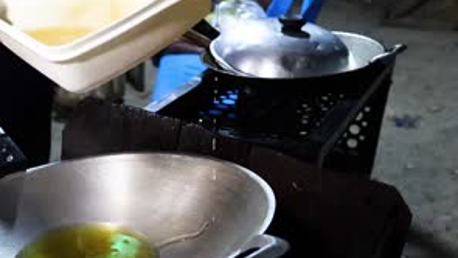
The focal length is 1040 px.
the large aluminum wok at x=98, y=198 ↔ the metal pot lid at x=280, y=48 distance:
0.46 m
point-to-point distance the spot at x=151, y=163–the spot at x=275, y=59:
0.38 m
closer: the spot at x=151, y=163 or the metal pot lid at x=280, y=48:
the spot at x=151, y=163
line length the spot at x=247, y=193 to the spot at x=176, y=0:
0.25 m
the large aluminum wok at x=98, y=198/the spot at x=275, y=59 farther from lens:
the spot at x=275, y=59
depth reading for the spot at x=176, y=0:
1.16 m
